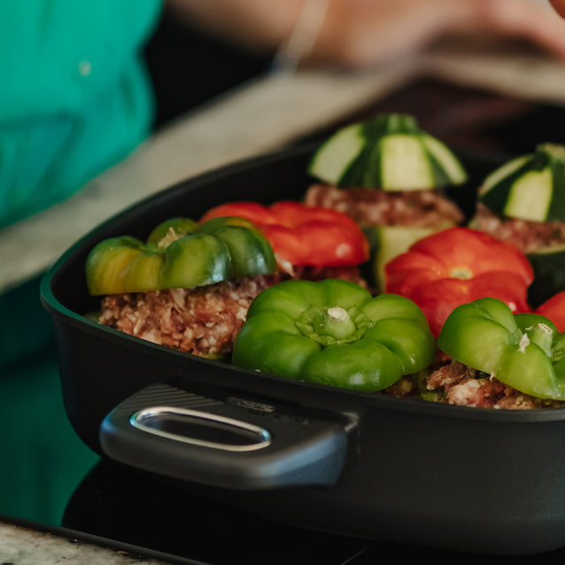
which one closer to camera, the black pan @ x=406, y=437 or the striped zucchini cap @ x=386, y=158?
black pan

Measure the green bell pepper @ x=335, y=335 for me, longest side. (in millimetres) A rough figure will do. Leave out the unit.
85

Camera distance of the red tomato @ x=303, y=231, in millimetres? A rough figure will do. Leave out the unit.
1006

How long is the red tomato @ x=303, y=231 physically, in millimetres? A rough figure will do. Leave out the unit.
82

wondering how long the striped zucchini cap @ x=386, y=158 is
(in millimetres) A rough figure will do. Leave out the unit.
76

